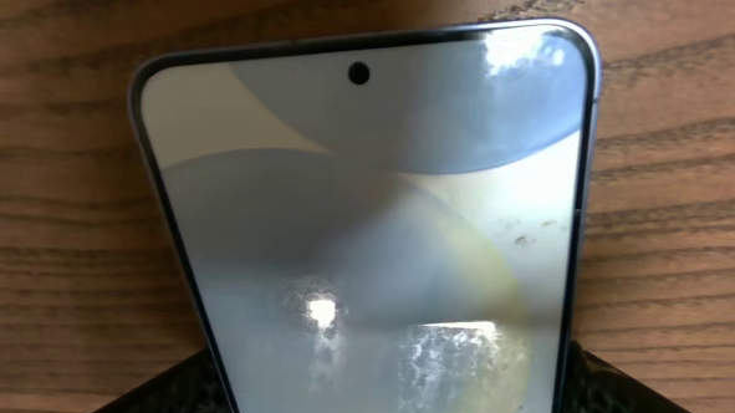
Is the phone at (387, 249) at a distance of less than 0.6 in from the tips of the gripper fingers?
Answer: No.
